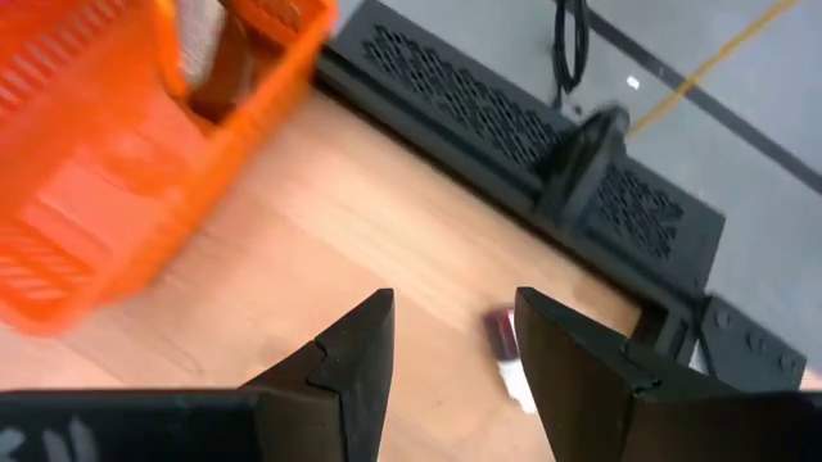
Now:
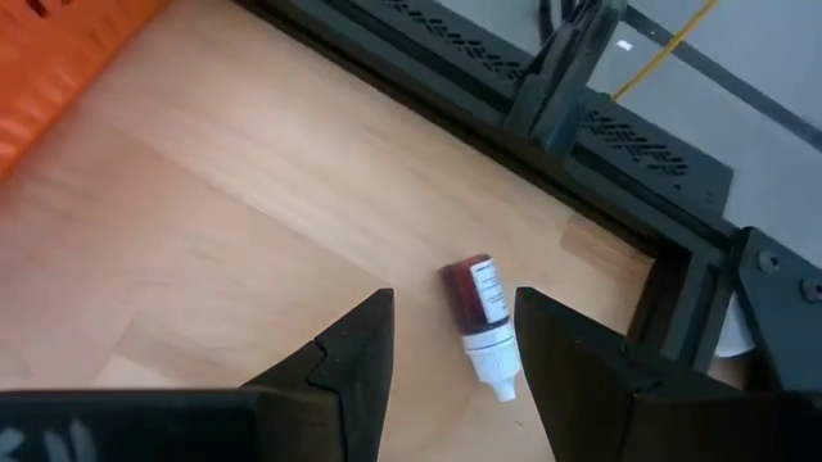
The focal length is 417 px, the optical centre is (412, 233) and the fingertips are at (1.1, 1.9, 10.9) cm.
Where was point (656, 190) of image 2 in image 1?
[646, 262]
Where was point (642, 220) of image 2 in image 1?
[633, 282]
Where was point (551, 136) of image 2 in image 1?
[569, 223]
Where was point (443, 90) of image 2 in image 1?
[493, 183]
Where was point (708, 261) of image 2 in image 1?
[680, 317]
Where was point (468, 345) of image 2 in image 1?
[502, 369]
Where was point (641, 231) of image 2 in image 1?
[632, 291]
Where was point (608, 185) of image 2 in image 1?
[610, 257]
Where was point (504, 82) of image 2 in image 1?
[535, 179]
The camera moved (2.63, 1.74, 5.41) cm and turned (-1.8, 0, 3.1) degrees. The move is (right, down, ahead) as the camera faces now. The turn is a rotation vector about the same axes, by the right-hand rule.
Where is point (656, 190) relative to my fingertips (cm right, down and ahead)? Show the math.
Same point in image 1: (646, 262)
Lens distortion: small
Corrected for the turn = (646, 262) rotated by (1.8, 0, -3.1) degrees = (647, 236)
Parallax in y = 236 - 190 = 46 px
Pixels from centre = 236 - 233 = 3 px
Depth = (focal length × move down - pixels from centre × move ahead) / parallax = (417 × 1.74 - 3 × 5.41) / 46 = (725.58 - 16.23) / 46 = 709.35 / 46 = 15.4 cm
Right of the camera = (x - centre x) × depth / focal length = (656 - 412) × 15.4 / 417 = 9.0 cm
Down from the camera = (y - centre y) × depth / focal length = (190 - 233) × 15.4 / 417 = -1.6 cm
Offset = (right, down, depth) - fingertips = (9.0, -1.6, 15.4) - (1.1, 1.9, 10.9) = (7.9, -3.5, 4.5) cm
Is that point where the fingertips would close? no
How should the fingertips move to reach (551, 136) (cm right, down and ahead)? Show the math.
Same point in image 1: (569, 223)
Lens distortion: small
Corrected for the turn = (569, 223) rotated by (1.8, 0, -3.1) degrees = (568, 201)
Parallax in y = 201 - 136 = 65 px
Pixels from centre = 201 - 233 = -32 px
Depth = (focal length × move down - pixels from centre × move ahead) / parallax = (417 × 1.74 - (-32) × 5.41) / 65 = (725.58 - (-173.12)) / 65 = 898.7 / 65 = 13.8 cm
Right of the camera = (x - centre x) × depth / focal length = (551 - 412) × 13.8 / 417 = 4.6 cm
Down from the camera = (y - centre y) × depth / focal length = (136 - 233) × 13.8 / 417 = -3.2 cm
Offset = (right, down, depth) - fingertips = (4.6, -3.2, 13.8) - (1.1, 1.9, 10.9) = (3.5, -5.1, 2.9) cm
Is that point where the fingertips would close? no
